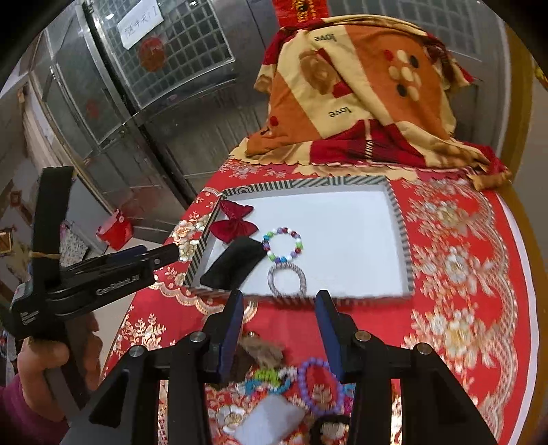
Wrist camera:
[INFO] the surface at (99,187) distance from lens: 173.1 cm
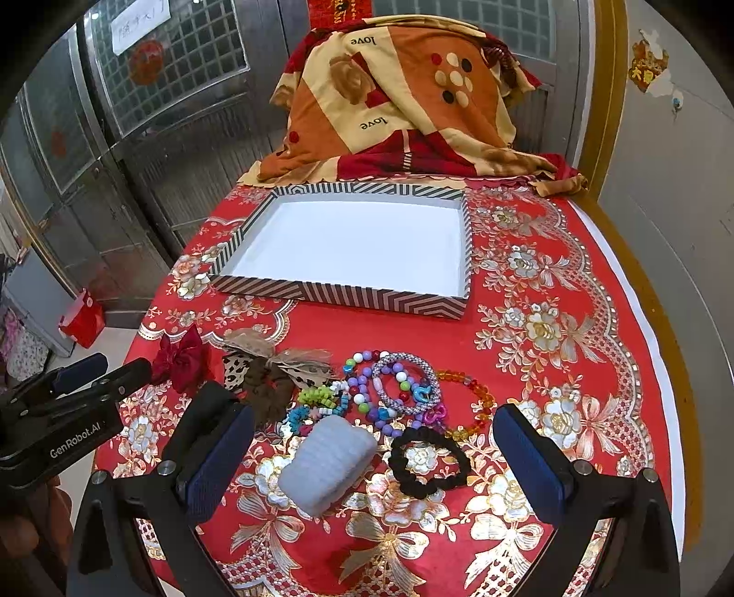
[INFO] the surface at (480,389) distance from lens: 24.6 cm
